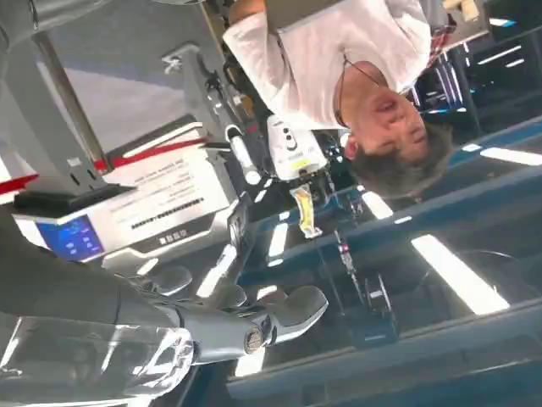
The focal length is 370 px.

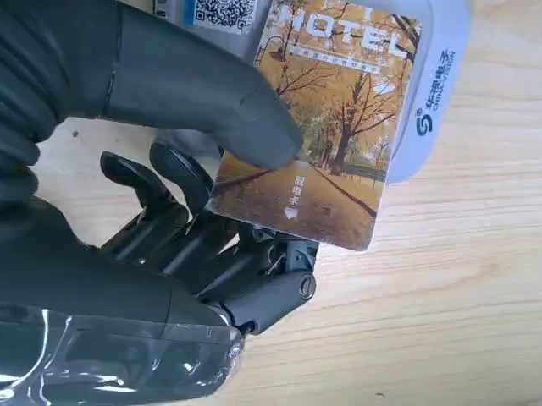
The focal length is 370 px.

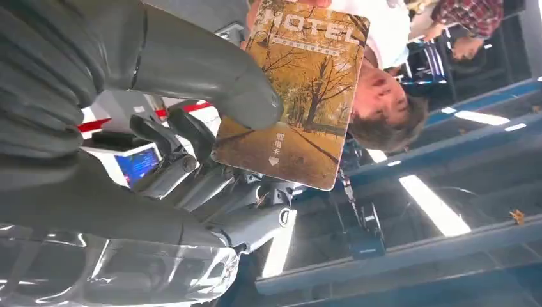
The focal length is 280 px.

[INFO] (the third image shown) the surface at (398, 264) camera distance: 2.25 meters.
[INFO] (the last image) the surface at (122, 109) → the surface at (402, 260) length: 2.27 meters.
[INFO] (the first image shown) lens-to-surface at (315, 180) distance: 2.23 meters.
